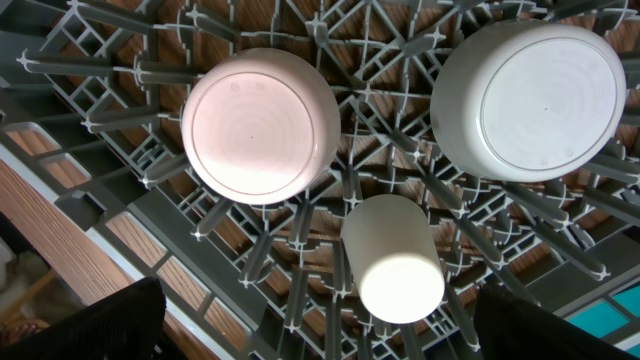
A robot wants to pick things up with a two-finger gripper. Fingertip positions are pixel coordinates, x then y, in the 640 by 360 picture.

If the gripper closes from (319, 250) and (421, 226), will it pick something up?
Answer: No

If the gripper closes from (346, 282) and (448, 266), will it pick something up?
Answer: Yes

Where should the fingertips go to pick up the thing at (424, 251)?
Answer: [[342, 240], [452, 276]]

